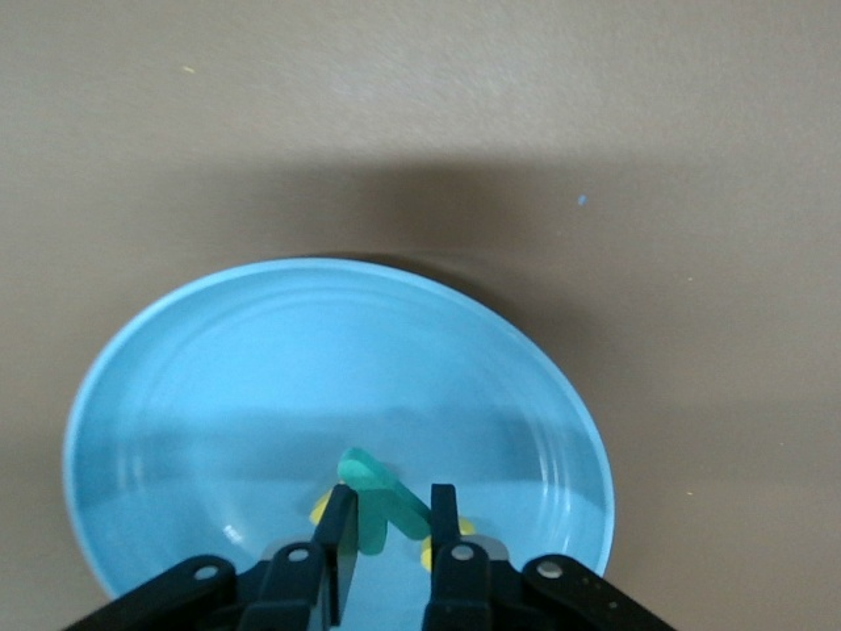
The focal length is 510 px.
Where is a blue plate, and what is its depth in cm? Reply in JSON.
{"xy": [217, 414], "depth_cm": 19.5}
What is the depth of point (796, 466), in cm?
20.1
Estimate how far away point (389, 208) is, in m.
0.18
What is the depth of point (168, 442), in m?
0.20
